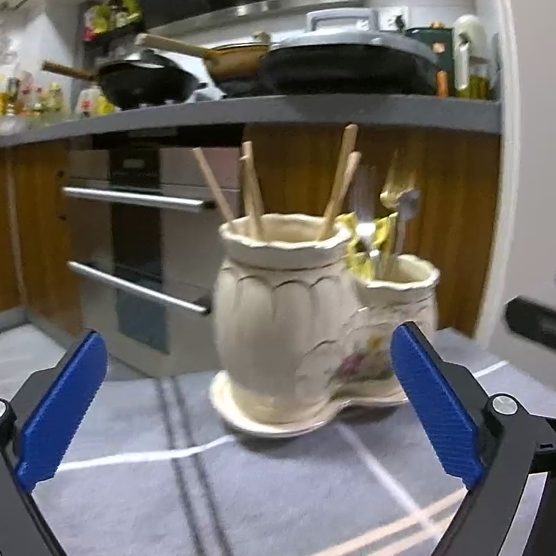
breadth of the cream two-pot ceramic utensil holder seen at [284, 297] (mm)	87
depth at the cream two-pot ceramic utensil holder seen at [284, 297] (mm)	206
